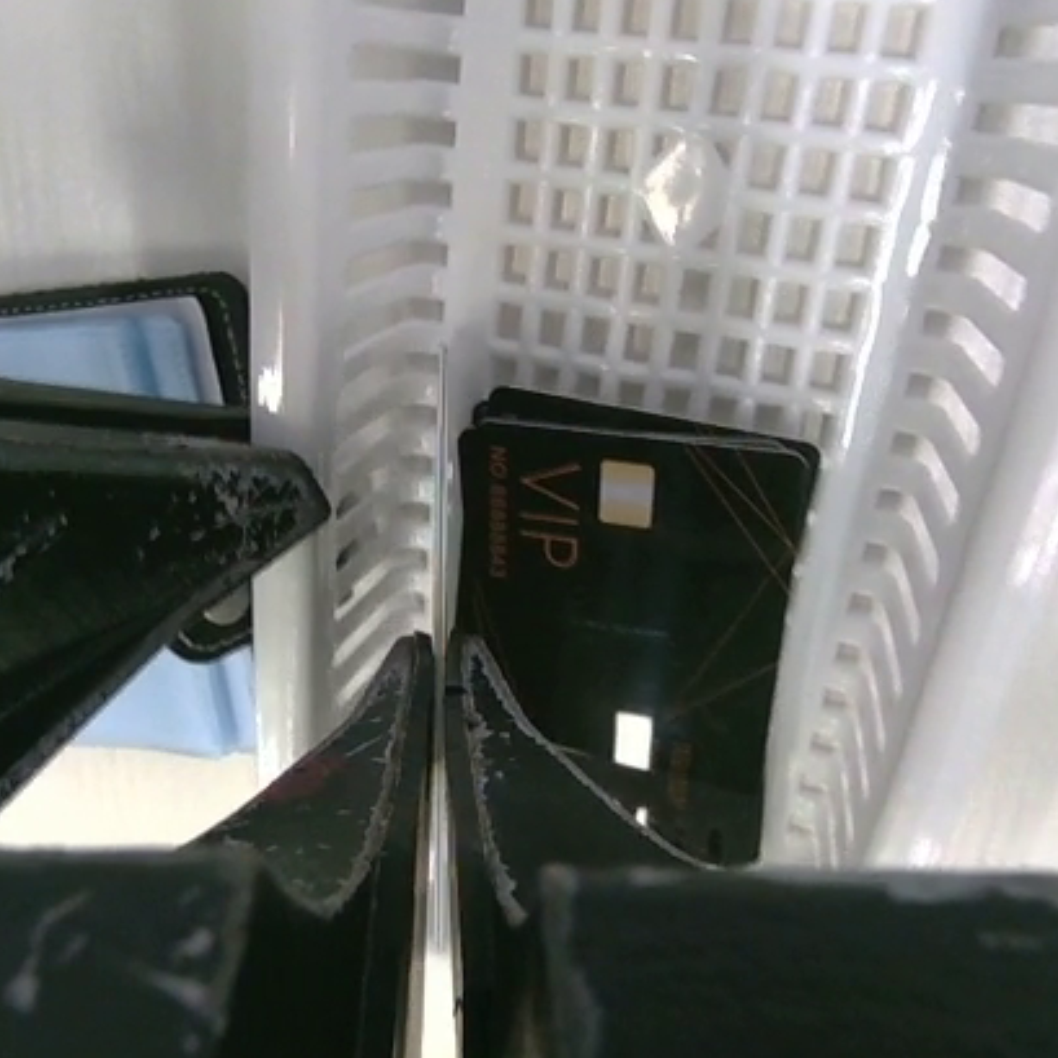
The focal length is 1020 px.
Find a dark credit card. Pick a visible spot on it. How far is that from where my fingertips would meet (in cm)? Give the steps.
Where the fingertips would meet: pixel (442, 656), depth: about 14.9 cm
Dark credit card: pixel (627, 554), depth: about 16.4 cm
Ahead = object depth - fingertip depth = 16.4 - 14.9 = 1.5 cm
Right of the fingertips: about 2.9 cm
Down from the fingertips: about -1.4 cm
Total distance = sqrt(ahead^2 + right^2 + down^2) = sqrt(1.5^2 + 2.9^2 + (-1.4)^2) = 3.6 cm
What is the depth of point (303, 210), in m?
0.147
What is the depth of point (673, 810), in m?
0.179
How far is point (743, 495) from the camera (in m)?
0.157
